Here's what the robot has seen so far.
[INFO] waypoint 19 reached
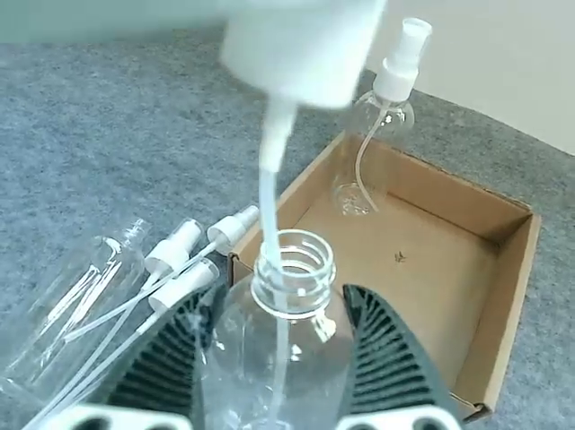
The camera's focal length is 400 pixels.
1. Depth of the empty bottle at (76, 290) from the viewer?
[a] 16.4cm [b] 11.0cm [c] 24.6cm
c
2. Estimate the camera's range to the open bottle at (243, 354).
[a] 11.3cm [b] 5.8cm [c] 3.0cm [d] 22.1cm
a
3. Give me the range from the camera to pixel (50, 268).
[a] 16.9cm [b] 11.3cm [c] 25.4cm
c
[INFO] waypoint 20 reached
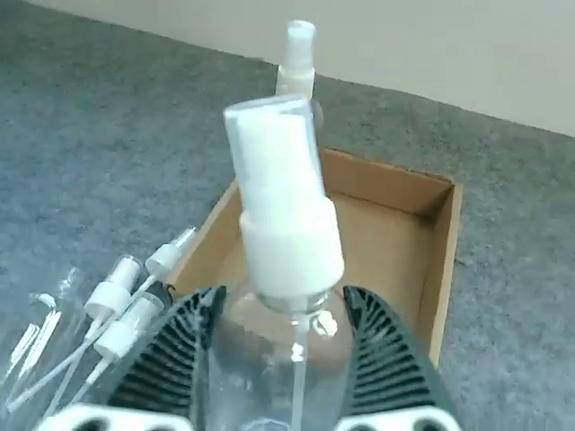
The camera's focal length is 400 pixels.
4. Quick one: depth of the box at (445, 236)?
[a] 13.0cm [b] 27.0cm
b
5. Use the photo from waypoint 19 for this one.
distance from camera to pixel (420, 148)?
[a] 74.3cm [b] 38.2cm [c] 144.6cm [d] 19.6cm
b
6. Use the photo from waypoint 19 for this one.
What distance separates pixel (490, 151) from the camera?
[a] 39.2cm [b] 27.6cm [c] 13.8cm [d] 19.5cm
a
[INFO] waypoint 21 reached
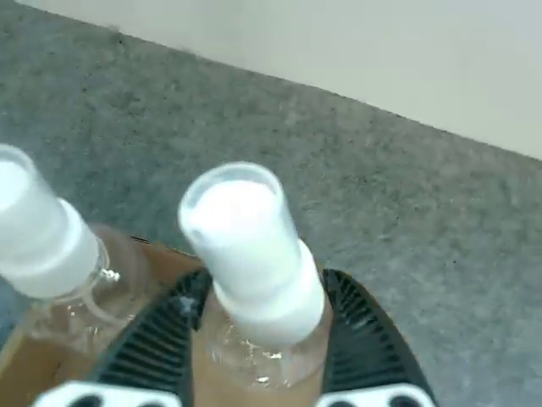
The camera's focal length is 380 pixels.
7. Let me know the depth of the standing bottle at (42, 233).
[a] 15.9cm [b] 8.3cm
b
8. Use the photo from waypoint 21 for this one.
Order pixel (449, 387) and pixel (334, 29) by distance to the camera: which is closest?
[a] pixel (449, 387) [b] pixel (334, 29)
a
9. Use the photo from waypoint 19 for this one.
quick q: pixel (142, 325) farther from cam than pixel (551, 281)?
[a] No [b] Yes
a
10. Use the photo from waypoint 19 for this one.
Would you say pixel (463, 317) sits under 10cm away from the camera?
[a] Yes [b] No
b
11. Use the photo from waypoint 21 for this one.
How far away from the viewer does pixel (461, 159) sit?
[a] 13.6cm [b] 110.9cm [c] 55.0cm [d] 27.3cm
d
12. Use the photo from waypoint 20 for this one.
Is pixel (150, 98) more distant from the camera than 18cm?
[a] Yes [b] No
a
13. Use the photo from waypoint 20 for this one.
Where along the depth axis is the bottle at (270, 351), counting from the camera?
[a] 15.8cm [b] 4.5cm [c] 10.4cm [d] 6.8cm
c
